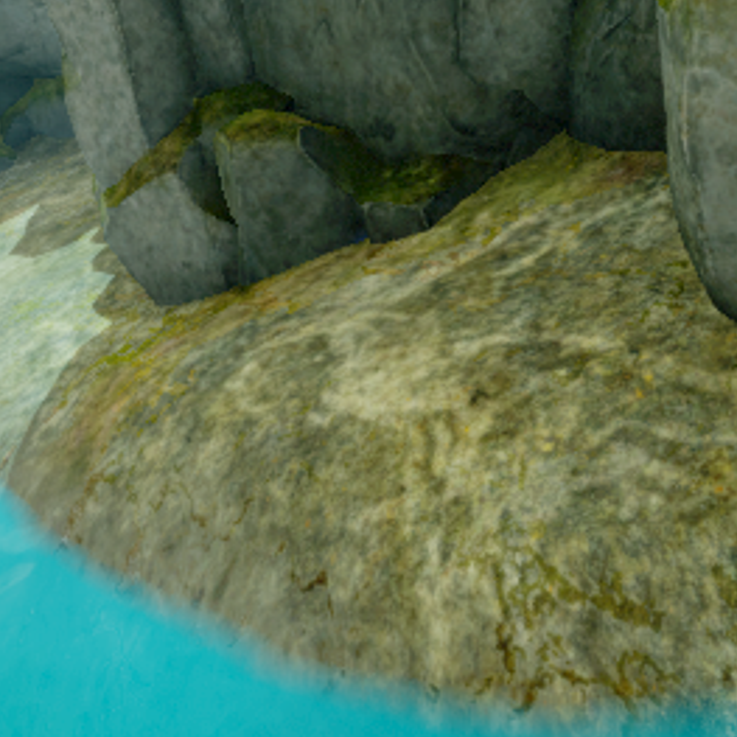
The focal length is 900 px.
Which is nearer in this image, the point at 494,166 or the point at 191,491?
the point at 191,491

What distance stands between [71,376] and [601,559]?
7525 mm

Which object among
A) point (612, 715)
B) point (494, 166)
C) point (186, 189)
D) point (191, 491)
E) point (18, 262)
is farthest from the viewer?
point (18, 262)

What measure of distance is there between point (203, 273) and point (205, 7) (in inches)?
116

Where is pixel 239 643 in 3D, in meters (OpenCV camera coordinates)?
(-0.98, 2.14, 6.74)

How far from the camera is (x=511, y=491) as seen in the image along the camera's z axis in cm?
589

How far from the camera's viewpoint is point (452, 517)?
19.8ft

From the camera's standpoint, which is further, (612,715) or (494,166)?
(494,166)

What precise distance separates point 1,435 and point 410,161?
18.9 feet

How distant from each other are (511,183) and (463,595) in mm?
5048

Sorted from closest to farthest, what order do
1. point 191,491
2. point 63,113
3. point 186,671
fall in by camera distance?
point 186,671 < point 191,491 < point 63,113

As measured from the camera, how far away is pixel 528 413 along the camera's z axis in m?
6.30

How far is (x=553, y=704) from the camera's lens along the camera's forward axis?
17.3ft

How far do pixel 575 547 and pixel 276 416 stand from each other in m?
3.06

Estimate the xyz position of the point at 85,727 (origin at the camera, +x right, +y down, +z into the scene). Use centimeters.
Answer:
(-243, 311, 751)

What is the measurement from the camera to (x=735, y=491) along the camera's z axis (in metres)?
5.23

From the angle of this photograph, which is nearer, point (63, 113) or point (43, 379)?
point (43, 379)

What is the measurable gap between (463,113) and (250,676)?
6043 mm

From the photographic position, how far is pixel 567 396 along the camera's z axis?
6260mm

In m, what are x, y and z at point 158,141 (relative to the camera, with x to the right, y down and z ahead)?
(-2.48, -2.63, 11.03)

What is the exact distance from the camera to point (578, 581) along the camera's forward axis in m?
5.40

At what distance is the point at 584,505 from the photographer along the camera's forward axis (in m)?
5.59

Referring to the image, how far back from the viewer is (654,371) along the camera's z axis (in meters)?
6.12
